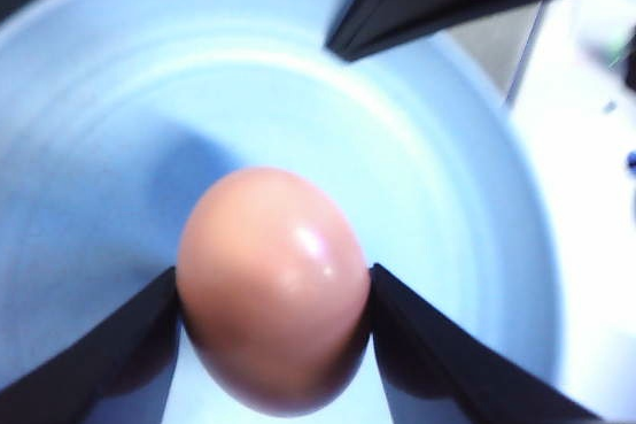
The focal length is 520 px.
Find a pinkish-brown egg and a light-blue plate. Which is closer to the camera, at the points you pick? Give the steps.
Pinkish-brown egg: at (274, 283), depth ≈ 9.8 cm
Light-blue plate: at (63, 153), depth ≈ 17.1 cm
Compare the depths: 9.8 < 17.1
Closer: pinkish-brown egg
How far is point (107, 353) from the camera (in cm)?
8.5
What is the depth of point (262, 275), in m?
0.099
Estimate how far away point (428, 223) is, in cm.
19.2
